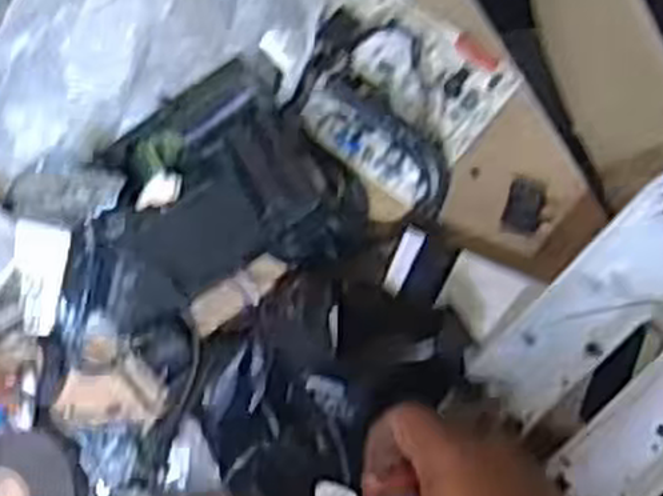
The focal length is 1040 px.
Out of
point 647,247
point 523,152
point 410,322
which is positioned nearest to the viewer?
point 647,247

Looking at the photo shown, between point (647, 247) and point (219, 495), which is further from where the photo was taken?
point (219, 495)

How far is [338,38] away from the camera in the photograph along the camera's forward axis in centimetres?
70.6

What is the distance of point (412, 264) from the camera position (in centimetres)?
63.4

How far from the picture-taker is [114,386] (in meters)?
0.663

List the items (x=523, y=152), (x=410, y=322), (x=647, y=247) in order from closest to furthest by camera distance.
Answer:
(x=647, y=247) → (x=410, y=322) → (x=523, y=152)

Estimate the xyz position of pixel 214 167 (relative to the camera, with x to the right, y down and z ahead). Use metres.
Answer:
(-0.068, -0.047, 0.606)

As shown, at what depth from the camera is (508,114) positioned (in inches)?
27.36

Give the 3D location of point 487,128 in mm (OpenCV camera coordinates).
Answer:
(105, -80, 694)

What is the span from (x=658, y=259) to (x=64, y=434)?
0.364 m

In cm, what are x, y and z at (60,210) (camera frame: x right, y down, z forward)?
(-15.7, -2.3, 61.6)

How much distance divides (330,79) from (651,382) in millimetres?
288

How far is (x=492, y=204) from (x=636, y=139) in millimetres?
102

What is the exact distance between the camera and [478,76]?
700 mm

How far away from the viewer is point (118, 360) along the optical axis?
66.6 cm

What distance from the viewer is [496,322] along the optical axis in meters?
0.613

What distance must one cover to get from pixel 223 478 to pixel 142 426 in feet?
0.192

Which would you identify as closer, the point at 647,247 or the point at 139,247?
the point at 647,247

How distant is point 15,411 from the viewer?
0.630 meters

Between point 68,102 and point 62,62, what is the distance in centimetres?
2.5

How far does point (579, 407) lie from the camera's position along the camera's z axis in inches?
24.10

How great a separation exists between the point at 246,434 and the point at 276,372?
0.164 ft
